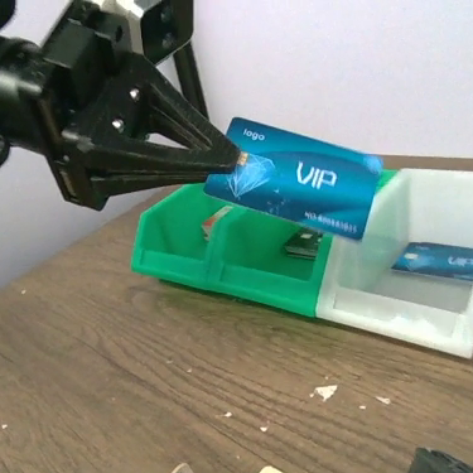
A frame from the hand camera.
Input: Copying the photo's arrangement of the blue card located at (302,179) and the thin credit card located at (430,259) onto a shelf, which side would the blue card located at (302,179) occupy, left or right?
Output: Left
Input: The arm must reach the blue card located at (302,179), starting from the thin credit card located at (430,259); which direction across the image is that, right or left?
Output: Left
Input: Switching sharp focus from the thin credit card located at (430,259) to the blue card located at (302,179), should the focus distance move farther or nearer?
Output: Nearer
